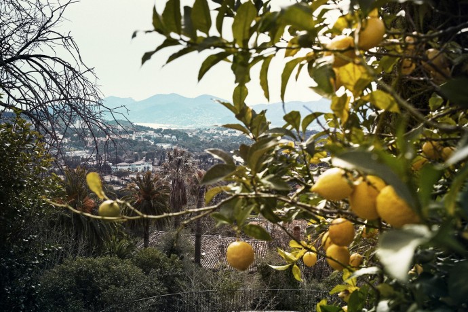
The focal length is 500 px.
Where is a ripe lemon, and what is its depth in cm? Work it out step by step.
Pixel: (395, 209)
Edges: (379, 193), (411, 223)
Size in the image = sqrt((411 - 379)^2 + (223 - 193)^2) = 44 px
Physical size: about 6.5 cm
Depth = focal length * physical size / size in the image = 500 * 6.5 / 44 = 73.9 cm
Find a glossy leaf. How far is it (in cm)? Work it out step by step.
Pixel: (401, 249)
Edges: (386, 270), (418, 225)
Size in the image = sqrt((418 - 386)^2 + (270 - 225)^2) = 55 px
Physical size: about 8.1 cm
Depth = focal length * physical size / size in the image = 500 * 8.1 / 55 = 73.6 cm
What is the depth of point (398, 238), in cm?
73.3
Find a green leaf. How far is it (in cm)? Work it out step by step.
Pixel: (374, 169)
Edges: (342, 153), (416, 202)
Size in the image = sqrt((416 - 342)^2 + (202 - 153)^2) = 89 px
Physical size: about 13.1 cm
Depth = focal length * physical size / size in the image = 500 * 13.1 / 89 = 73.6 cm
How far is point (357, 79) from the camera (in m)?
0.768
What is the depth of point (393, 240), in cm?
73.3
